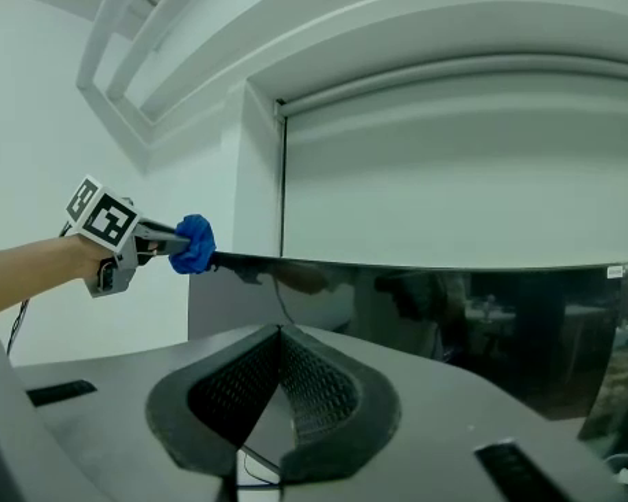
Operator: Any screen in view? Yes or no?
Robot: yes
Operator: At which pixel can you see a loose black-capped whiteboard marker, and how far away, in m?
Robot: not visible
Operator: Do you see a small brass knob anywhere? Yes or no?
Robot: no
